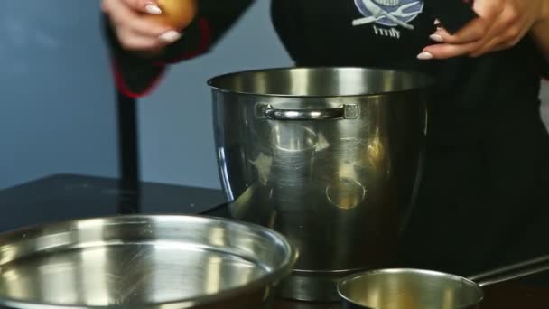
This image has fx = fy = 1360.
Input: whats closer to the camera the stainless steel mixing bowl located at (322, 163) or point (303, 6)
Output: The stainless steel mixing bowl located at (322, 163).
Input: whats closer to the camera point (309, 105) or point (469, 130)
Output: Point (309, 105).
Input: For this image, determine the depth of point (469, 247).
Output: ~6.0 feet.
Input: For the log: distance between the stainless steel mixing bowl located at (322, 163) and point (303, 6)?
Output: ~1.6 feet.
